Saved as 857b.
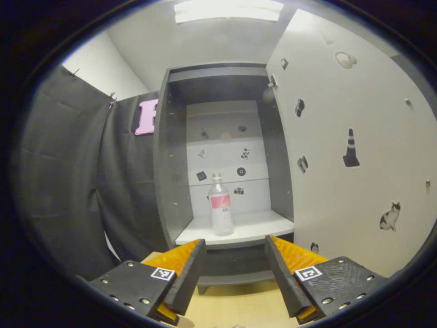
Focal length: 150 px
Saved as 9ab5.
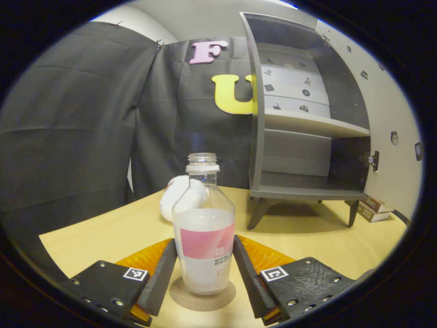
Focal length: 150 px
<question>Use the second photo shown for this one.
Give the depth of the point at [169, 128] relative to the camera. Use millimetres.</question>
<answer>Roughly 262 mm</answer>
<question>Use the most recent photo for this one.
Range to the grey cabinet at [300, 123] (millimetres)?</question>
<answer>Roughly 120 mm</answer>
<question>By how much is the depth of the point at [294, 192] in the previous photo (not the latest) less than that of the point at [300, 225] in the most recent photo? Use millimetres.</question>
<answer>35 mm</answer>
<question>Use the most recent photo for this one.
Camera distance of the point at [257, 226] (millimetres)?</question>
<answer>Roughly 150 mm</answer>
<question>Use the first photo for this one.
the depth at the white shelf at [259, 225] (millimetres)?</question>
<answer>Roughly 142 mm</answer>
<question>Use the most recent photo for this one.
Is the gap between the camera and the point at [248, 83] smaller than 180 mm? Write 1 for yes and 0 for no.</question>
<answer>0</answer>
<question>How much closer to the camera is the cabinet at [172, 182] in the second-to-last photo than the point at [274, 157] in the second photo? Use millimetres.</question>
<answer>45 mm</answer>
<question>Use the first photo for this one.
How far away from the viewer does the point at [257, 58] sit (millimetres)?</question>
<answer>Roughly 550 mm</answer>
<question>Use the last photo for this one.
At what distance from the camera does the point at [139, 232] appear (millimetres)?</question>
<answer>Roughly 110 mm</answer>
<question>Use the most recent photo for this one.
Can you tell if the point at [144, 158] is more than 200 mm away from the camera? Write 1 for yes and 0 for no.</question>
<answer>1</answer>
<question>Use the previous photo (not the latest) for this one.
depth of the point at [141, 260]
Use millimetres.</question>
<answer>Roughly 239 mm</answer>
